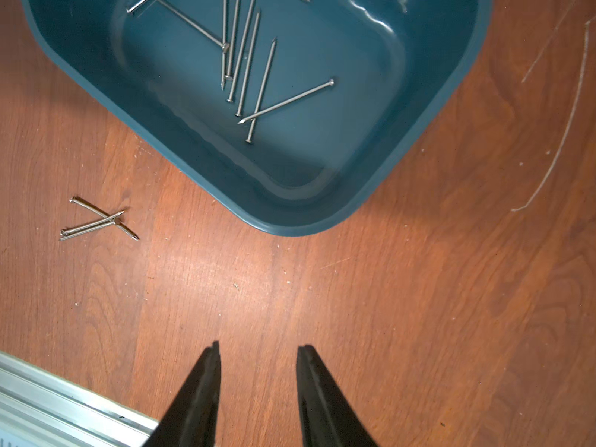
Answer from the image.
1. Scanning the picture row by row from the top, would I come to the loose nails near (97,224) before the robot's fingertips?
Yes.
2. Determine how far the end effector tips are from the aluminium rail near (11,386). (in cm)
The fingertips are 34.6 centimeters from the aluminium rail near (11,386).
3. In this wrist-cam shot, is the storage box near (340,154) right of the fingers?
yes
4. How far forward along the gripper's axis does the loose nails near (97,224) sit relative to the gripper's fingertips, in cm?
Approximately 15.6 centimeters.
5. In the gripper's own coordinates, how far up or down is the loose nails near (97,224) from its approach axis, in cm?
The gripper's vertical error to the loose nails near (97,224), expressed in its own frame, is 2.5 centimeters down.
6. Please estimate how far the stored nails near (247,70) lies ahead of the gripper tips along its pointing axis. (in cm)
19.2 centimeters or so.
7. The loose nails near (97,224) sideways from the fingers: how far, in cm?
Something like 16.6 centimeters left.
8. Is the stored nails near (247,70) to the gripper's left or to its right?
Looks like left.
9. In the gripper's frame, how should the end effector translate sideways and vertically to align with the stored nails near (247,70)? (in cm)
To line the gripper up with the stored nails near (247,70) in its own frame, it should move 1.7 centimeters left and 10.1 centimeters up.
